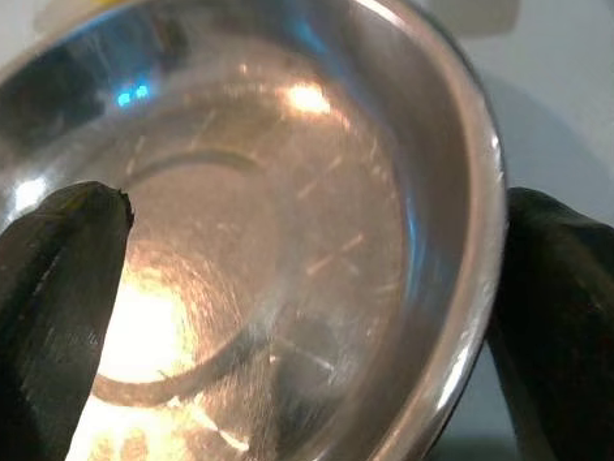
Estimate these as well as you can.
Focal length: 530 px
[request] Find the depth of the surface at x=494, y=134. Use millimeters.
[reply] 84 mm
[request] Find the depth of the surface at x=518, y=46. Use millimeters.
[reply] 135 mm
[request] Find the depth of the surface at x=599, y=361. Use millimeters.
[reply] 65 mm
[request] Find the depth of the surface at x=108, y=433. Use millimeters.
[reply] 122 mm
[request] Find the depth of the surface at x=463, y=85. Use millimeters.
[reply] 94 mm
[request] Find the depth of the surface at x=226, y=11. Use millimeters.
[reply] 147 mm
